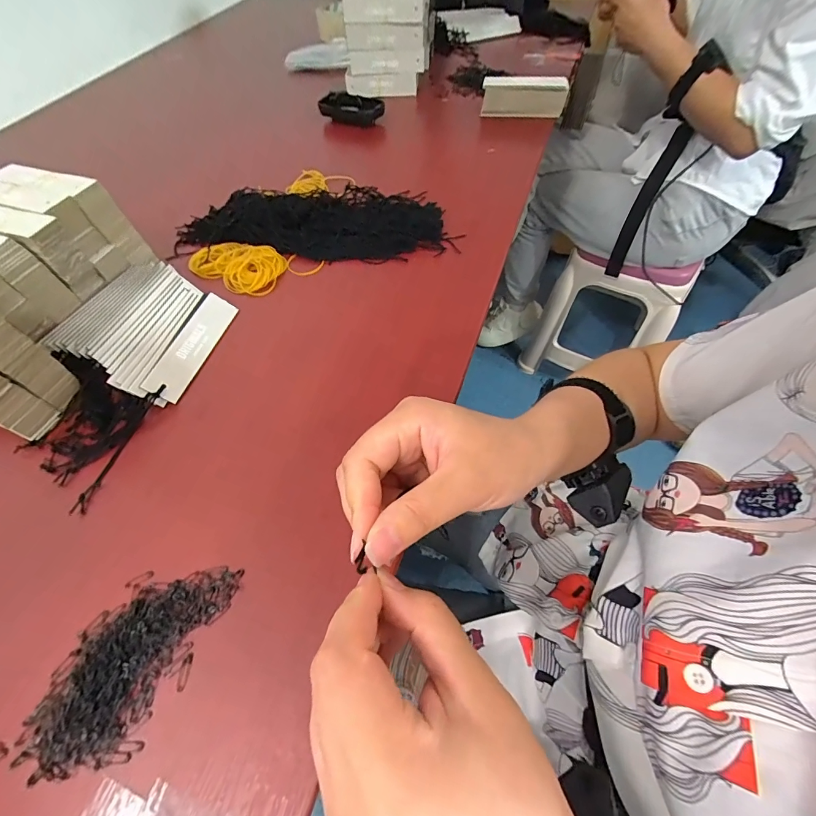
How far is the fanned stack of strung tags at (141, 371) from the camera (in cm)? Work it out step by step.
Edge pixels: (194, 285), (41, 468)
Real span ~ 23.3 cm
Span in pixels = sqrt((194 - 41)**2 + (468 - 285)**2) = 239 px
Focal length ~ 380 px
Distance from the camera = focal length * real span / span in pixels = 380 * 23.3 / 239 = 37.0 cm
